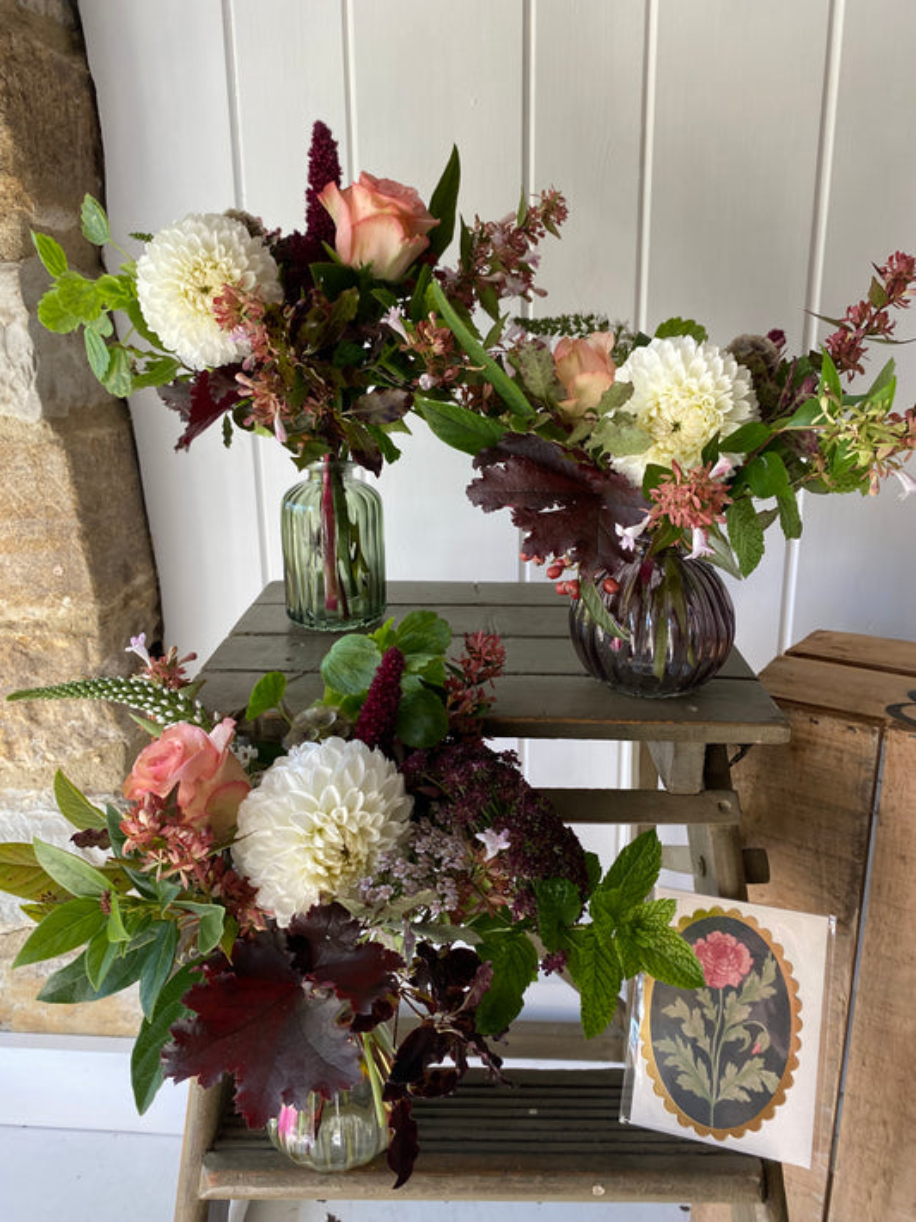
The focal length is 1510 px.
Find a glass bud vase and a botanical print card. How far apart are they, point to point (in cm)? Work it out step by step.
Glass bud vase: pixel (334, 549), depth ≈ 106.9 cm
Botanical print card: pixel (732, 1030), depth ≈ 102.0 cm
Offset in the image plane ≈ 42.5 cm
Depth offset = 106.9 - 102.0 = 4.9 cm
Distance = sqrt(offset in the image plane^2 + depth offset^2) = sqrt(42.5^2 + 4.9^2) = 42.8 cm
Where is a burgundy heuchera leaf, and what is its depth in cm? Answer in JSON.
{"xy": [263, 1033], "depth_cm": 83.6}
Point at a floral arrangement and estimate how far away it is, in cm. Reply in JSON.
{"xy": [296, 308], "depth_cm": 94.0}
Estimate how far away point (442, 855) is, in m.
0.871
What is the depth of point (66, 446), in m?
1.214
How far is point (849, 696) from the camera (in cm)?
111.7
